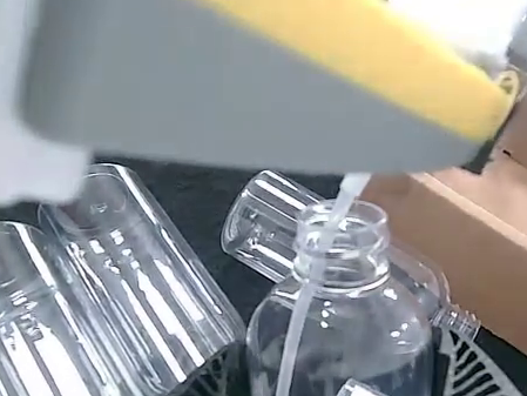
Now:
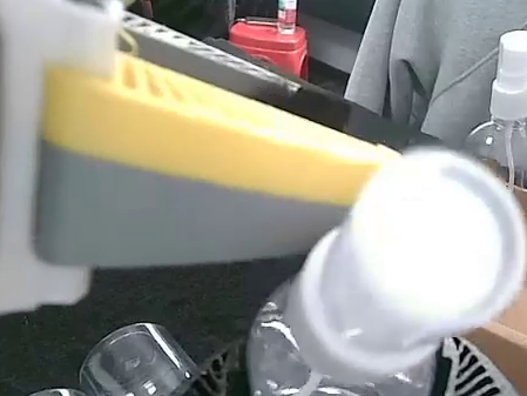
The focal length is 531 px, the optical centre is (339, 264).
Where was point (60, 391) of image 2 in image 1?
[15, 225]
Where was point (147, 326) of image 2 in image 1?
[117, 168]
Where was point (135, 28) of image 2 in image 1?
out of view
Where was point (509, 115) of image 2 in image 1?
out of view
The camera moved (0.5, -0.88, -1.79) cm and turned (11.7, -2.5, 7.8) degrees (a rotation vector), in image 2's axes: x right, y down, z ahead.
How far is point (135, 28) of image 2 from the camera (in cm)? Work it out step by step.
Match in image 1: out of view, so can't triangulate
Estimated depth ≈ 11.4 cm
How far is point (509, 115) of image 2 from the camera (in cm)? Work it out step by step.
Match in image 1: out of view, so can't triangulate
Estimated depth ≈ 30.9 cm
